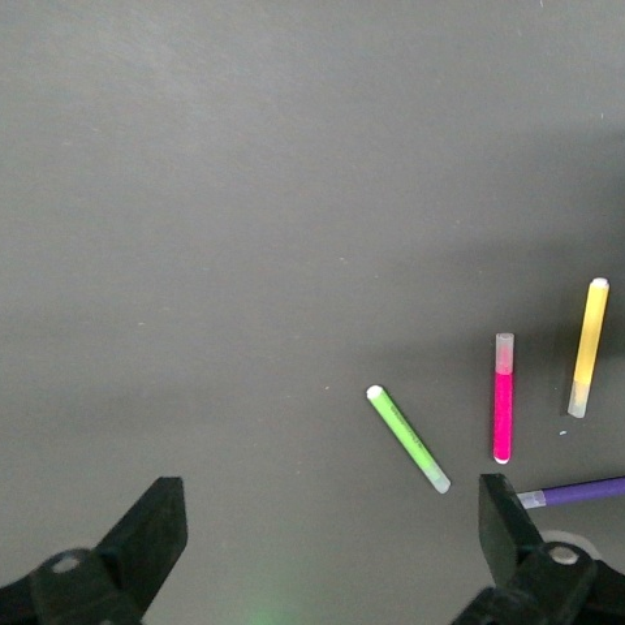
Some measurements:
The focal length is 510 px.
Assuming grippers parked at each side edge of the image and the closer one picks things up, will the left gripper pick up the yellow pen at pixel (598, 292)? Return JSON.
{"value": "no"}
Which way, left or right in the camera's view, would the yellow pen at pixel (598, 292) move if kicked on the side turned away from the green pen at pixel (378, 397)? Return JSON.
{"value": "left"}
